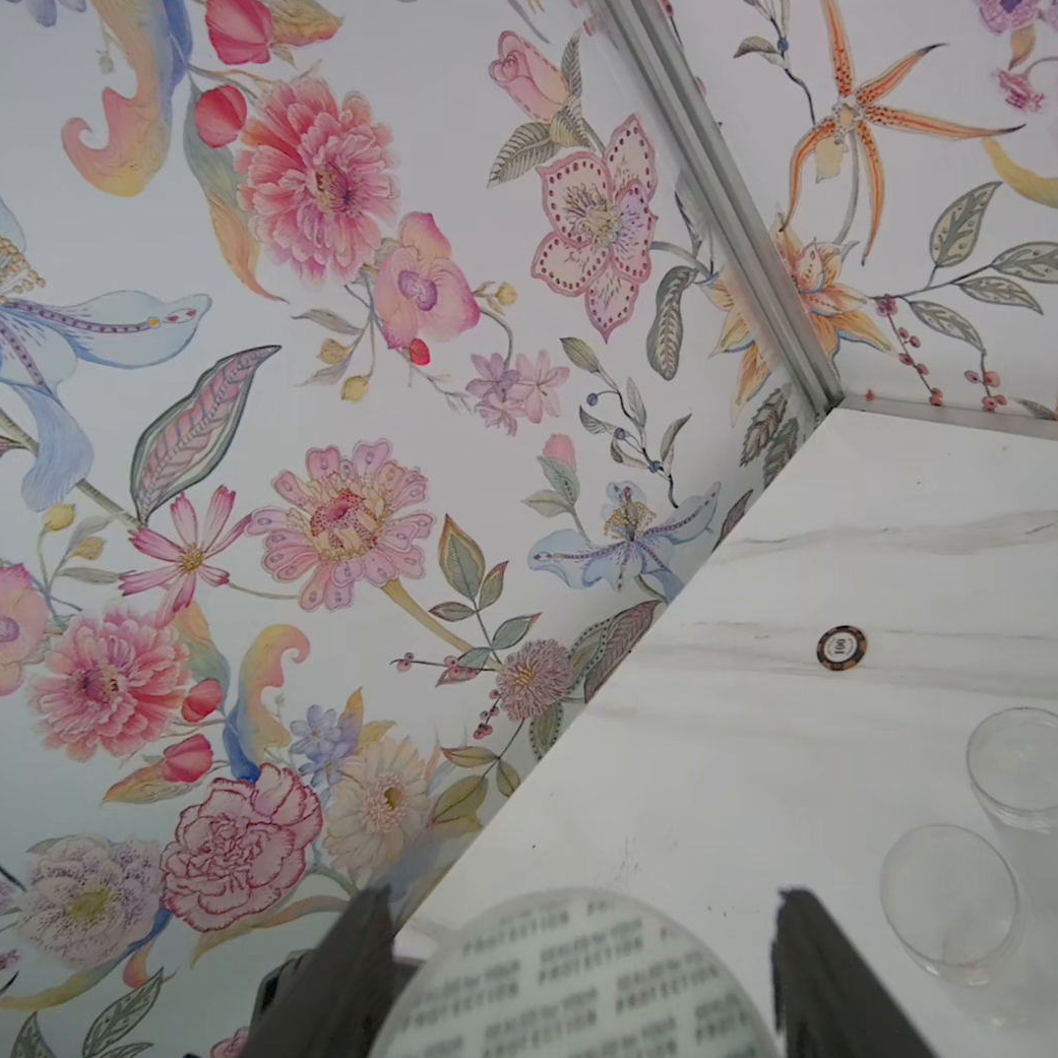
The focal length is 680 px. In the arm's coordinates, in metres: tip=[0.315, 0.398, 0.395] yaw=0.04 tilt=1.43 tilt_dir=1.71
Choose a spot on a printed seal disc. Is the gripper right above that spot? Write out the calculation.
Printed seal disc: at (570, 1036)
Going straight down, the gripper lands at: (588, 943)
Offset right in the image: about 0.003 m
Offset up in the image: about -0.014 m
Image right, in the arm's axes = (cos(yaw), sin(yaw)) = (cos(0.04), sin(0.04)) = (0.999, 0.040)
Image up, in the arm's axes = (-sin(yaw), cos(yaw)) = (-0.040, 0.999)
Move = offset right * image right + offset up * image up = 0.003 * (0.999, 0.040) + (-0.014) * (-0.040, 0.999) = (0.004, -0.014) m
Goal = tip + move = (0.315, 0.398) + (0.004, -0.014) = (0.319, 0.384) m
Length of the move = sqrt(0.004^2 + (-0.014)^2) = 0.015 m
Lined up (within 0.02 m)? 0.015 < 0.02, so yes
